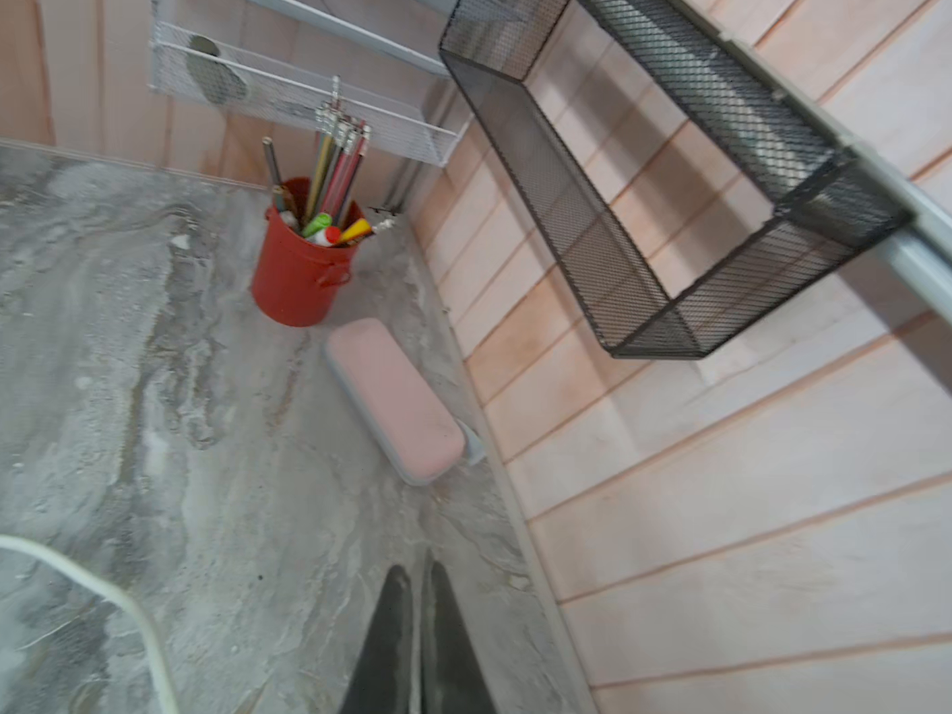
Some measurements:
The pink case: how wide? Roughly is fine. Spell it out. seven centimetres
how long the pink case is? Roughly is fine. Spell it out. seventeen centimetres
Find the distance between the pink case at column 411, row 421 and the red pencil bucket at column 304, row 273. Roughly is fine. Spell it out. seventeen centimetres
